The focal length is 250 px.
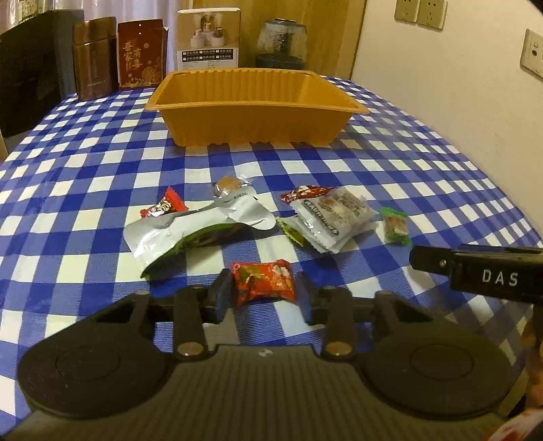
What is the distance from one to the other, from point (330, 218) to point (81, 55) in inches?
23.63

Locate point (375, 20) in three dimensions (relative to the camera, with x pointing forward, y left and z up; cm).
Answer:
(53.6, -33.2, 58.0)

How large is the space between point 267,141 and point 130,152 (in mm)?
180

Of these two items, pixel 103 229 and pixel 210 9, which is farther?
pixel 210 9

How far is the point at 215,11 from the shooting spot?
0.387 meters

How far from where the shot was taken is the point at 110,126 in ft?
1.108

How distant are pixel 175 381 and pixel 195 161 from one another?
0.857 ft

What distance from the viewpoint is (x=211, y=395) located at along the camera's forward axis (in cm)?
4.4

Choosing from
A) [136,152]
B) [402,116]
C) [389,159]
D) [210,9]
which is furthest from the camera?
[402,116]

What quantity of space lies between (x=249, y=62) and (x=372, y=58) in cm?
37.1

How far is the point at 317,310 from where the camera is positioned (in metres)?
0.094

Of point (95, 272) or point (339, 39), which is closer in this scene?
point (95, 272)

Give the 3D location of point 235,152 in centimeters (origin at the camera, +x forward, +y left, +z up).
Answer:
(30.0, 3.6, 7.5)

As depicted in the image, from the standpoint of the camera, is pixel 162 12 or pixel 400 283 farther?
pixel 162 12

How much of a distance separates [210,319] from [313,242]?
0.094 metres

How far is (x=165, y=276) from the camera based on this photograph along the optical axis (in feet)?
0.544

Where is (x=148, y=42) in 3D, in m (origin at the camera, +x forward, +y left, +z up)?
(0.418, 0.256, 0.379)

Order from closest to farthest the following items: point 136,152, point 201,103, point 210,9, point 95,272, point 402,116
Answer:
point 95,272, point 201,103, point 136,152, point 210,9, point 402,116

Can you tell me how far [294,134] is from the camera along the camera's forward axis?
1.048ft

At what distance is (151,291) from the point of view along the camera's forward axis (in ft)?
0.510

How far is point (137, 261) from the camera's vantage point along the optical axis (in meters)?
0.171

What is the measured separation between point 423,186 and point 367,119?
0.720 feet

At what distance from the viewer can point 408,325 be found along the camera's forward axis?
0.212 feet
